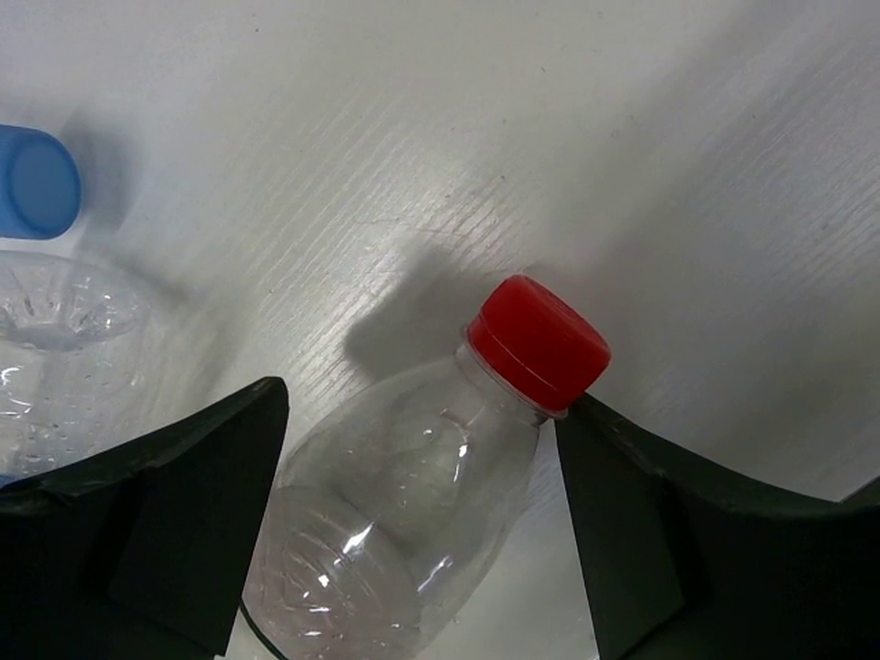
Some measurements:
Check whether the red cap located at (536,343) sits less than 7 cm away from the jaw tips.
yes
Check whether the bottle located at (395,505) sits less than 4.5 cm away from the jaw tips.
yes
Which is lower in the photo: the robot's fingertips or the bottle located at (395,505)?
the bottle located at (395,505)
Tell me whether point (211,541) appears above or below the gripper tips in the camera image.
below
